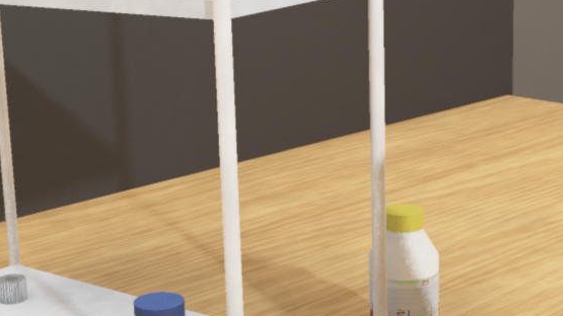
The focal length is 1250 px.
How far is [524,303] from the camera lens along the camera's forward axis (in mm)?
1057

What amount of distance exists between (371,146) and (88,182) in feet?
1.924

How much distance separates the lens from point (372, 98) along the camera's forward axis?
867mm

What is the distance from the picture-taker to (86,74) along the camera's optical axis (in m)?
1.366

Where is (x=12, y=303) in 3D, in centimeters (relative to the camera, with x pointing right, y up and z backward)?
(-22.7, -12.3, -105.2)

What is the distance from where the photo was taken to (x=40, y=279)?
1113 mm

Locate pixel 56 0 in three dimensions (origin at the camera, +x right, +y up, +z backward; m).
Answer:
(-0.146, 0.102, -0.808)

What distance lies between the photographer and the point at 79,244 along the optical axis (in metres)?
1.242

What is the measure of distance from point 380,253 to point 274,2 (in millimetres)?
221

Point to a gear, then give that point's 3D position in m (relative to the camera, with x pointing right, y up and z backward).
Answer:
(11, 289), at (-0.227, -0.111, -1.049)

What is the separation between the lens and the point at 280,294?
109.2cm

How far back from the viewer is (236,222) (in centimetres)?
75.4

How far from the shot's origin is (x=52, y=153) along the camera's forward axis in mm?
1353
